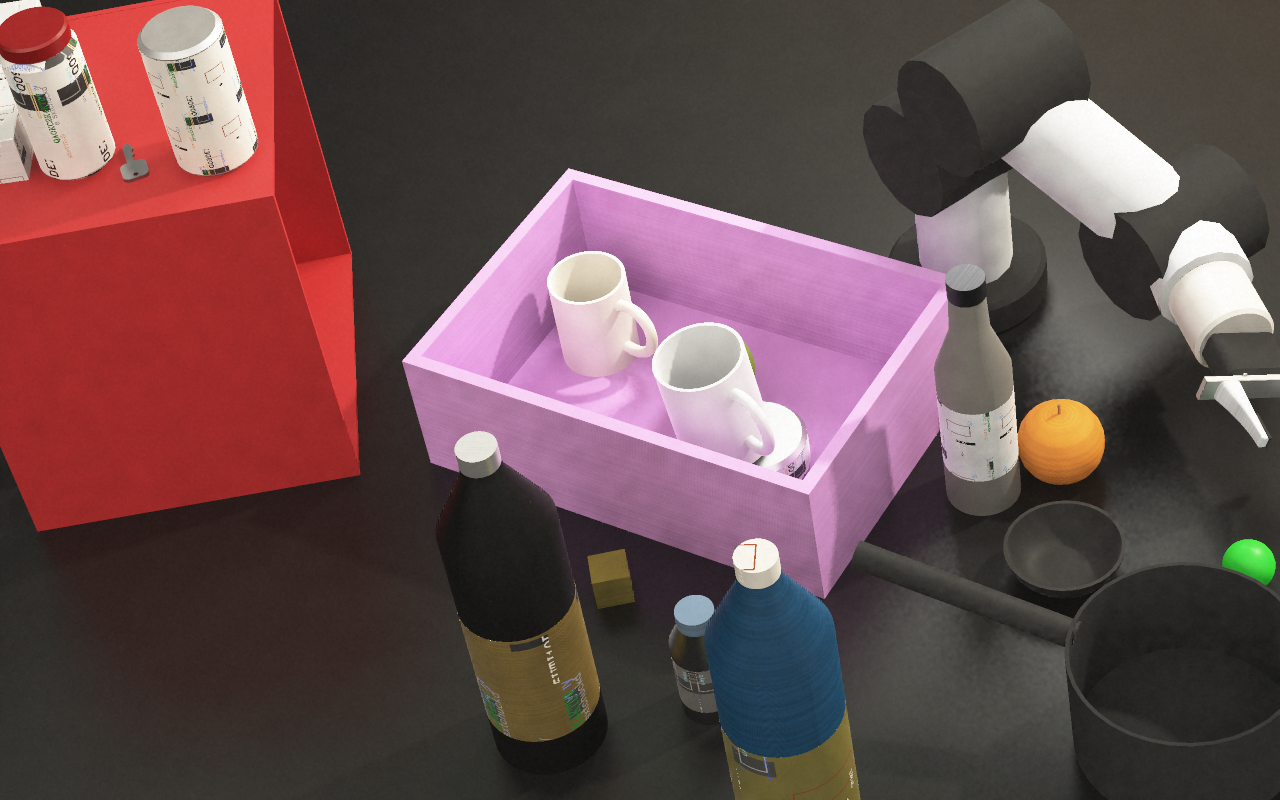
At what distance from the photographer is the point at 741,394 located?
218.5cm

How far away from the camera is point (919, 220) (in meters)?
2.347

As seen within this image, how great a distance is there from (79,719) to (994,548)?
73.8 centimetres

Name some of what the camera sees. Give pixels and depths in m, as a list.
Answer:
- key [133,166]: 2.197 m
- jar [55,94]: 2.136 m

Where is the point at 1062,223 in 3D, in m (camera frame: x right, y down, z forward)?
(0.373, -0.156, 2.462)

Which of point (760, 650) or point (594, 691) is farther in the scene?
point (594, 691)

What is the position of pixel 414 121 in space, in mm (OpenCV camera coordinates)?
(-218, -270, 2703)

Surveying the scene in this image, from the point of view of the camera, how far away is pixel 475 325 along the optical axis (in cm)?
234.3

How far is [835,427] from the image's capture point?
2320 mm

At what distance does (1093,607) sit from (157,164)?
2.639ft

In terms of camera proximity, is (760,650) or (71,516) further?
(71,516)

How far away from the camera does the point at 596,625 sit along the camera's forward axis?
2.207m

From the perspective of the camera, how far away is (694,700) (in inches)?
82.72

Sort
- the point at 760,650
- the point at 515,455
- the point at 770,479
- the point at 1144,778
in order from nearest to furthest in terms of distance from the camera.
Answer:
the point at 760,650 → the point at 1144,778 → the point at 770,479 → the point at 515,455

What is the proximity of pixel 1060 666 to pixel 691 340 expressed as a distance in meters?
0.396

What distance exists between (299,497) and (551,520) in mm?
453

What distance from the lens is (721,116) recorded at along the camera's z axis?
263.9 centimetres

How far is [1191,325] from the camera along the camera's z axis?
2.181 m
